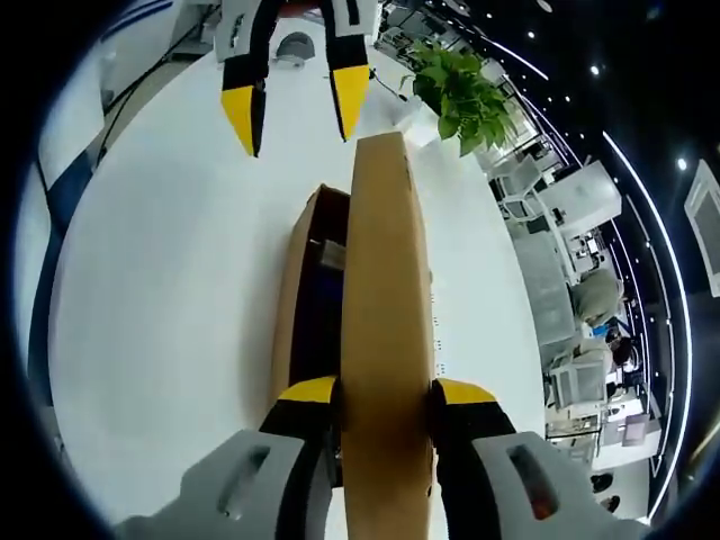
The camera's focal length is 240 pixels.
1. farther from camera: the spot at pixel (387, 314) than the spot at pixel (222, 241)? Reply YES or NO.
NO.
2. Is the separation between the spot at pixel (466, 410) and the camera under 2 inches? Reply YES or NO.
NO.
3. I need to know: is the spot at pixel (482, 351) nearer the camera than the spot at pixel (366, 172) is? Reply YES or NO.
NO.
